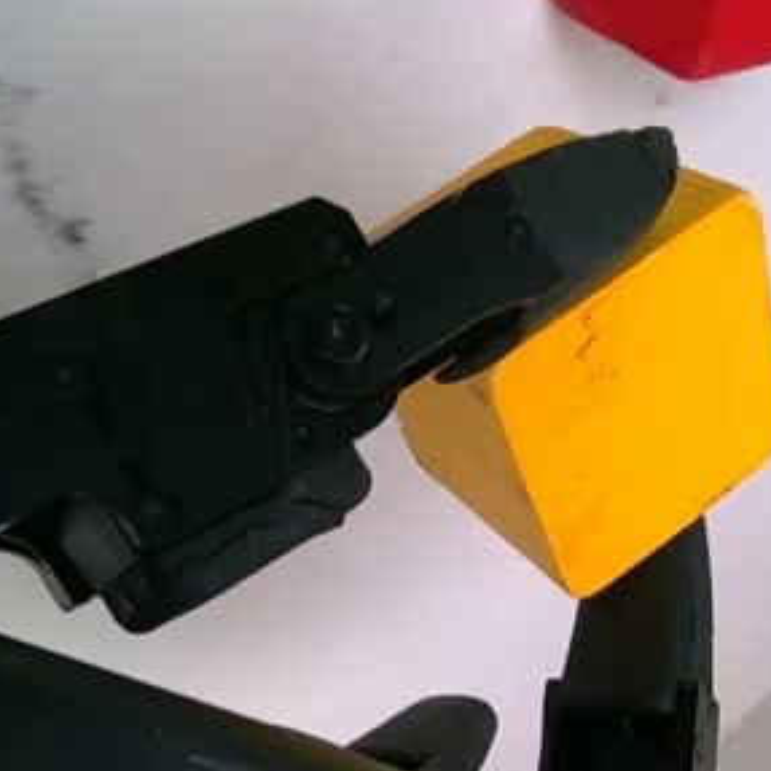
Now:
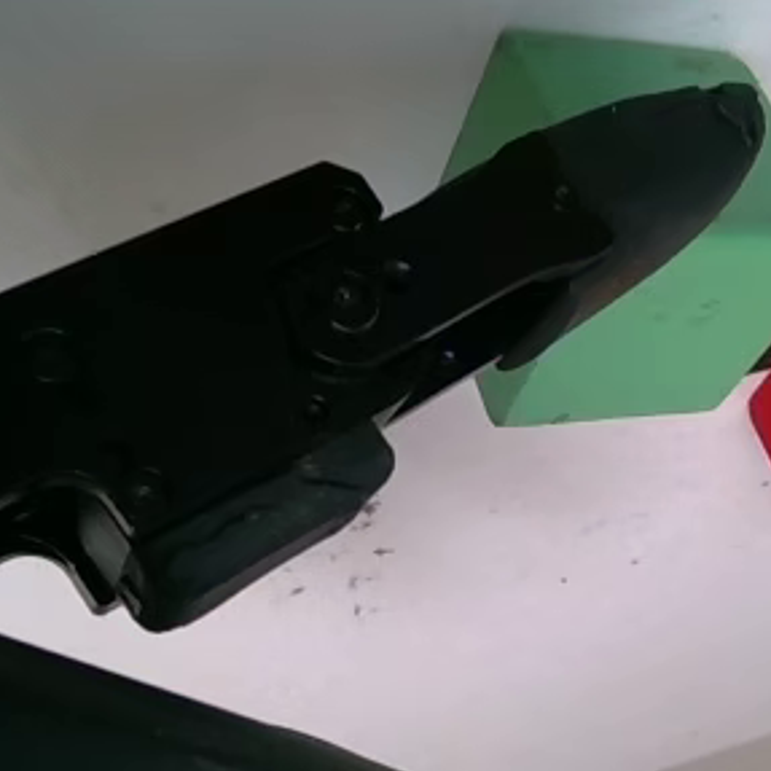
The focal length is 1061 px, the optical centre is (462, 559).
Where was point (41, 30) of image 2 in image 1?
out of view
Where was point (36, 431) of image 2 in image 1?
on the gripper
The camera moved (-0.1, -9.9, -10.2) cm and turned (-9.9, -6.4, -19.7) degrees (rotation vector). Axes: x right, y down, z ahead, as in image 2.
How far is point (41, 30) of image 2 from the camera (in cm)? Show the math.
Match in image 1: out of view, so can't triangulate
Depth by eye ≈ 14.5 cm
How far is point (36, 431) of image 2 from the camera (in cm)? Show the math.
Match in image 1: it moves with the camera, so can't triangulate
Depth by eye ≈ 7.6 cm
